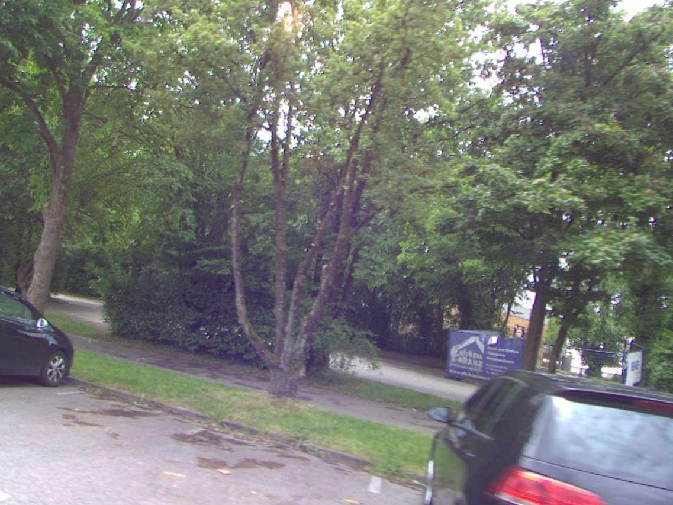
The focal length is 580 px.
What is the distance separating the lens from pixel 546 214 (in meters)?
10.0

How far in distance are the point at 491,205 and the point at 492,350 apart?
12.6m

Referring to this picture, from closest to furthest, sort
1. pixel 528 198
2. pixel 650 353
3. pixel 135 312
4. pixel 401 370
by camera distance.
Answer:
1. pixel 528 198
2. pixel 135 312
3. pixel 650 353
4. pixel 401 370

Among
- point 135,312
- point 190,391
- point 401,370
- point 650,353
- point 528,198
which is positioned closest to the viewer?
point 190,391

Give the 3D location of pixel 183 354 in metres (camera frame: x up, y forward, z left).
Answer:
(-2.95, 17.20, 4.63)

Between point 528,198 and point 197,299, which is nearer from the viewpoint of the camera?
point 528,198

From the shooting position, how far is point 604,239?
10.3 metres

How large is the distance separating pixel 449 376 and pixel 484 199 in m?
13.6

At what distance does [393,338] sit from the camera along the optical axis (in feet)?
112

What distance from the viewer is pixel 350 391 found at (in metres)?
14.3

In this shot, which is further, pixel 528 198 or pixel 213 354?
pixel 213 354

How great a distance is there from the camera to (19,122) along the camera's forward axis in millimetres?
12627

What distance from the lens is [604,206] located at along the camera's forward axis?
11175 mm

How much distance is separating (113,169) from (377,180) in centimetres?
1447

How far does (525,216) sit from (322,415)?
530 cm

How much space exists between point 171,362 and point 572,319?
32.8ft

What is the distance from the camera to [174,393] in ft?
31.7

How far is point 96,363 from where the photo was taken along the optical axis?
11412mm

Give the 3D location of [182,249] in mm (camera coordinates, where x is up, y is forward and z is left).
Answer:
(78, 16551, 4446)

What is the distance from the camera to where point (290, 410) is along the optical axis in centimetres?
939

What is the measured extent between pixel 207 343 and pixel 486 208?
30.2ft

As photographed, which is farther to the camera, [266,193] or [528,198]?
[266,193]

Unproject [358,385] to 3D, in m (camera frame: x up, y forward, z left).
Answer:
(-3.40, 15.28, -0.57)
